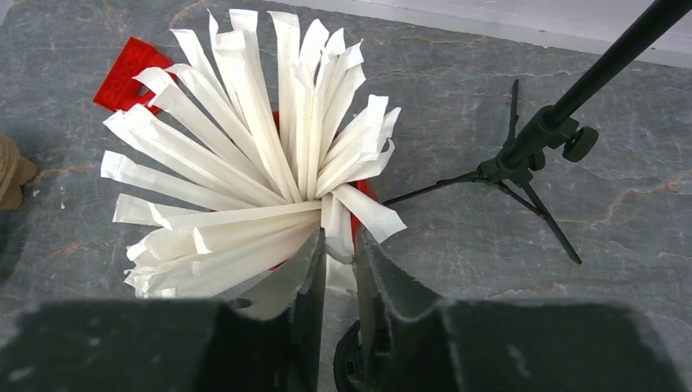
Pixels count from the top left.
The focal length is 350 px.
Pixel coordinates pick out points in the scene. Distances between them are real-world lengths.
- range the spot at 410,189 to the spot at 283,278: 11.4 inches.
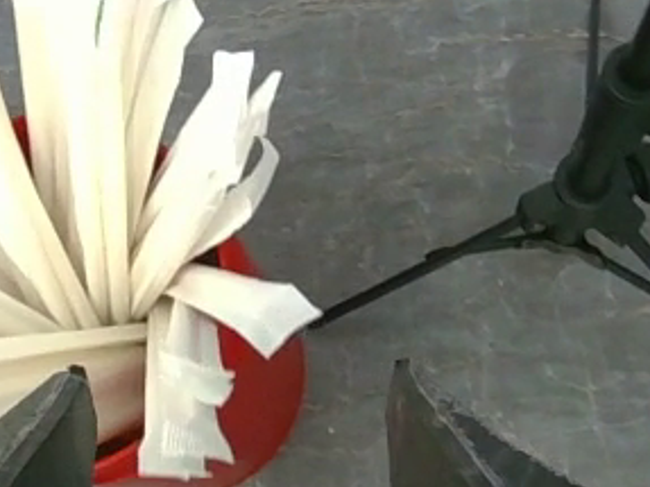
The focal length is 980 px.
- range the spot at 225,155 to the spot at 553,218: 7.0 inches.
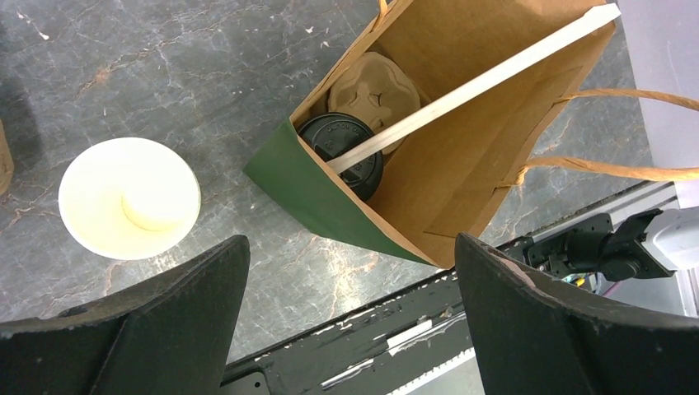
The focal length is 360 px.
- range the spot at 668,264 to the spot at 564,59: 13.2 inches.
